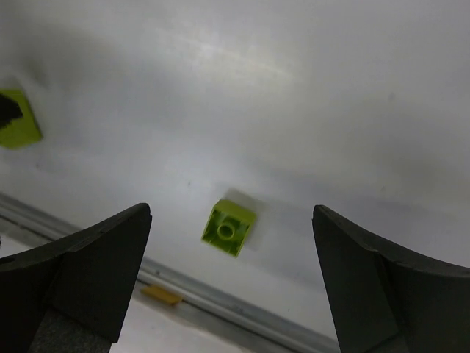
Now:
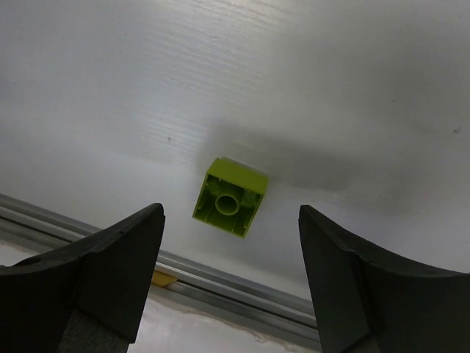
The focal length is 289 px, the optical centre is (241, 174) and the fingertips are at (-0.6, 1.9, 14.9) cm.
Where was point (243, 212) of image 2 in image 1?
[236, 237]
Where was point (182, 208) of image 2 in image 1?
[193, 234]
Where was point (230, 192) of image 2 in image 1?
[228, 223]
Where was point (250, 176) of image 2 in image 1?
[242, 212]
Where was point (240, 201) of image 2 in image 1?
[235, 230]
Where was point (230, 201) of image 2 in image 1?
[228, 230]
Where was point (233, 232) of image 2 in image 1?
[229, 252]
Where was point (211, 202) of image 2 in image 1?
[214, 229]
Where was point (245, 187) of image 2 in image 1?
[239, 220]
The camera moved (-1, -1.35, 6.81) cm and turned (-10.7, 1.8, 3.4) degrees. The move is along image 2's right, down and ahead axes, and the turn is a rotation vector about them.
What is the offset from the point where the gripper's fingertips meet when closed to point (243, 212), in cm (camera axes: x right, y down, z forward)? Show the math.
Same point in image 1: (236, 237)
Lens distortion: small
Corrected for the turn = (236, 237) rotated by (10.7, -1.8, -3.4) degrees = (229, 183)
Disparity in y = 183 - 212 = -29 px
Pixels from centre = 183 - 174 = 9 px
Depth = (focal length · move down - pixels from centre · move ahead) / disparity = (289 · (-1.35) - 9 · 6.81) / (-29) = (-390.15 - 61.29) / (-29) = -451.44 / (-29) = 15.6 cm
Right of the camera = (x - centre x) · depth / focal length = (243 - 241) · 15.6 / 289 = 0.1 cm
Down from the camera = (y - centre y) · depth / focal length = (212 - 174) · 15.6 / 289 = 2.1 cm
From the fingertips = (right, down, depth) - fingertips = (0.1, 2.1, 15.6) - (-0.6, 1.9, 14.9) = (0.7, 0.2, 0.7) cm
If I closed now, would that point be between the fingertips? yes
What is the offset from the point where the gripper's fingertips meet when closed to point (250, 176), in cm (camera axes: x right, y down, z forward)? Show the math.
Same point in image 1: (242, 212)
Lens distortion: small
Corrected for the turn = (242, 212) rotated by (10.7, -1.8, -3.4) degrees = (234, 158)
Disparity in y = 158 - 176 = -18 px
Pixels from centre = 158 - 174 = -16 px
Depth = (focal length · move down - pixels from centre · move ahead) / disparity = (289 · (-1.35) - (-16) · 6.81) / (-18) = (-390.15 - (-108.96)) / (-18) = -281.19 / (-18) = 15.6 cm
Right of the camera = (x - centre x) · depth / focal length = (250 - 241) · 15.6 / 289 = 0.5 cm
Down from the camera = (y - centre y) · depth / focal length = (176 - 174) · 15.6 / 289 = 0.1 cm
From the fingertips = (right, down, depth) - fingertips = (0.5, 0.1, 15.6) - (-0.6, 1.9, 14.9) = (1.1, -1.8, 0.7) cm
If I closed now, would that point be between the fingertips? no
